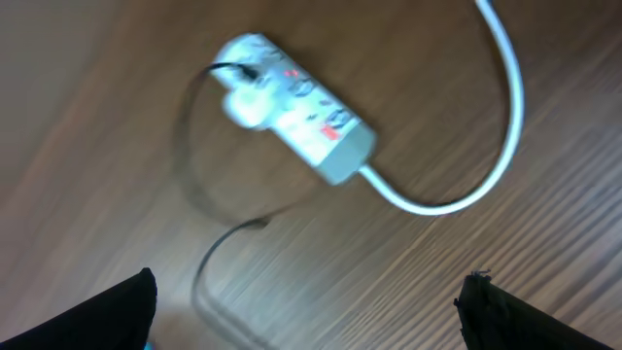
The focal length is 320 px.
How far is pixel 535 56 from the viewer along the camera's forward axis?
11.83 inches

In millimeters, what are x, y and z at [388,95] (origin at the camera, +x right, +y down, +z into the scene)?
(87, -85, 342)

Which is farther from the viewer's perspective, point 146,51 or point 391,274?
point 146,51

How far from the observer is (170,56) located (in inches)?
17.28

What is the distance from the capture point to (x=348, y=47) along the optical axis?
360mm

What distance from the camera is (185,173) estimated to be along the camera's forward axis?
41.9cm

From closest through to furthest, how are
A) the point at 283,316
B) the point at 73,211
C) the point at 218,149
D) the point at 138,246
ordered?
the point at 283,316
the point at 218,149
the point at 138,246
the point at 73,211

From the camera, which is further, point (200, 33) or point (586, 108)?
point (200, 33)

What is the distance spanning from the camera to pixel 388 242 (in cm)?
33.3

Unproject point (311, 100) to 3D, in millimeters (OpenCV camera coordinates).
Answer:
(4, -80, 345)

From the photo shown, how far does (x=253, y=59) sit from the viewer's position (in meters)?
0.37

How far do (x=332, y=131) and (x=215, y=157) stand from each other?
0.539 ft

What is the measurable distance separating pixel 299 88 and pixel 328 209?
13.7cm

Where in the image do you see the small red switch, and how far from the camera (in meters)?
[331, 132], 0.334 meters

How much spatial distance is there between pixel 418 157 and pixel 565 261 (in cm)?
16.0

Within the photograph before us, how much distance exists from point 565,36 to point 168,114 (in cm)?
45.9

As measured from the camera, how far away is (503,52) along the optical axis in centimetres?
30.7

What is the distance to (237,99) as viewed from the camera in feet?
1.11
